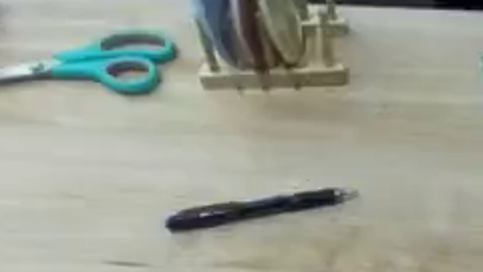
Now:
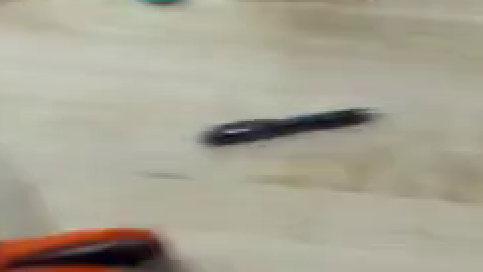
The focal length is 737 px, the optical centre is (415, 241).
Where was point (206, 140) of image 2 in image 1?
[172, 225]
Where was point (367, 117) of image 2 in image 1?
[339, 198]
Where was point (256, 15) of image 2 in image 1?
[230, 103]
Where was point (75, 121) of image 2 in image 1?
[38, 211]
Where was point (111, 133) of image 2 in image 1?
[75, 222]
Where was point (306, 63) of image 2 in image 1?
[278, 147]
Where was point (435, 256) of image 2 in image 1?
out of view
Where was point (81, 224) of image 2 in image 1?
out of view
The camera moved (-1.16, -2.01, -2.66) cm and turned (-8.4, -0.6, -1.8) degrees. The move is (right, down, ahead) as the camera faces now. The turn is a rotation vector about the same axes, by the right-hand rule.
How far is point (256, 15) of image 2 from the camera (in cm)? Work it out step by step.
Match in image 1: (230, 103)
Lens distortion: small
Corrected for the turn = (230, 103) rotated by (8.4, 0.6, 1.8) degrees = (237, -18)
Disparity in y = -18 - 15 = -33 px
Pixels from centre = -18 - 241 = -259 px
Depth = (focal length · move down - pixels from centre · move ahead) / disparity = (737 · (-2.01) - (-259) · (-2.66)) / (-33) = (-1481.37 - 688.94) / (-33) = -2170.31 / (-33) = 65.8 cm
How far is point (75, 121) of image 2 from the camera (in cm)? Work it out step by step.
Match in image 1: (38, 211)
Lens distortion: small
Corrected for the turn = (38, 211) rotated by (8.4, 0.6, 1.8) degrees = (44, 90)
Disparity in x = 44 - 75 = -31 px
Pixels from centre = 44 - 415 = -371 px
Depth = (focal length · move right - pixels from centre · move ahead) / disparity = (737 · (-1.16) - (-371) · (-2.66)) / (-31) = (-854.92 - 986.86) / (-31) = -1841.78 / (-31) = 59.4 cm
